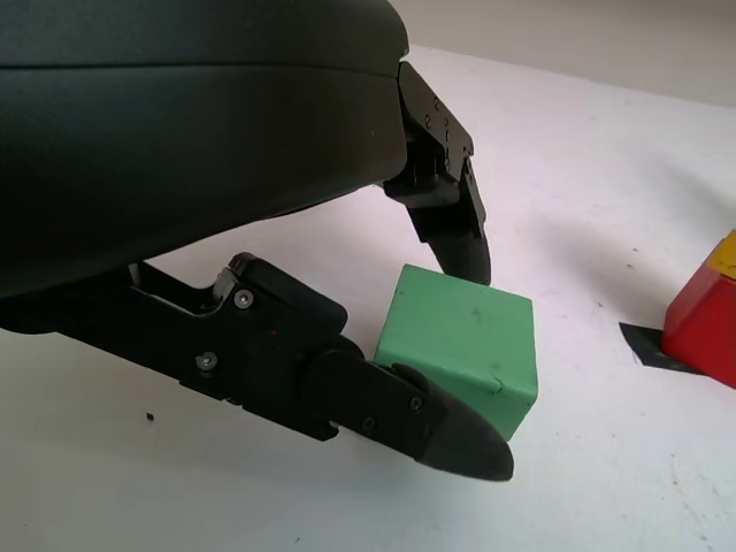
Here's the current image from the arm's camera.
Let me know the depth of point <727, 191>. Approximately 37.6 centimeters.
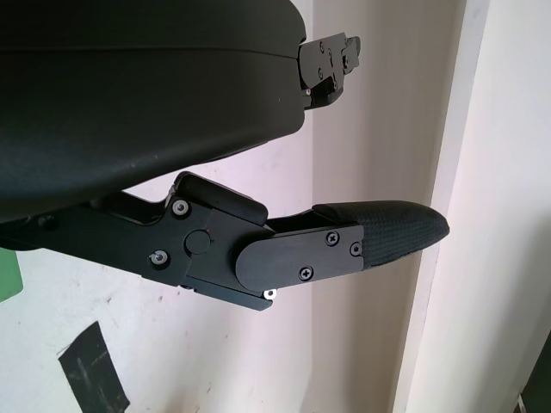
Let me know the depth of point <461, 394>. Approximately 73.5 centimeters.
